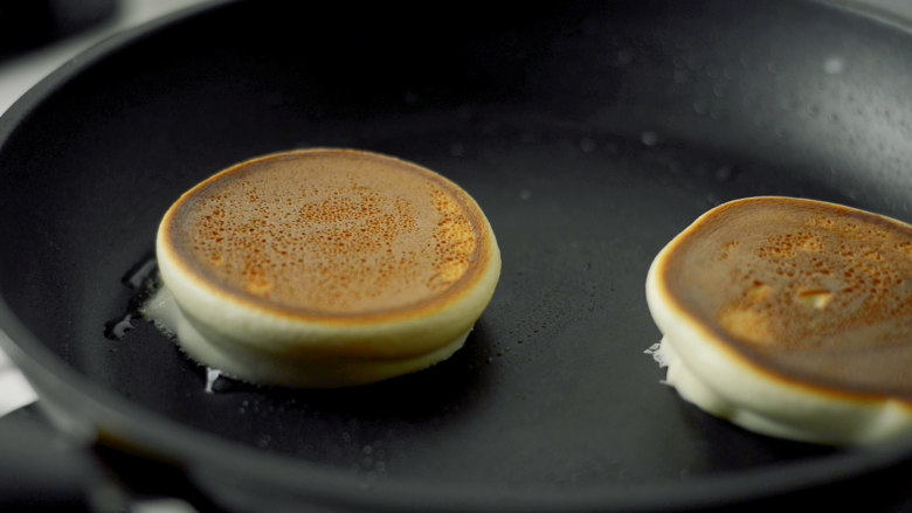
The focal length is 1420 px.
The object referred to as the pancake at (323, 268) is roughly 0.09 metres long.
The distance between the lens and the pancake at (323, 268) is 0.37 metres.
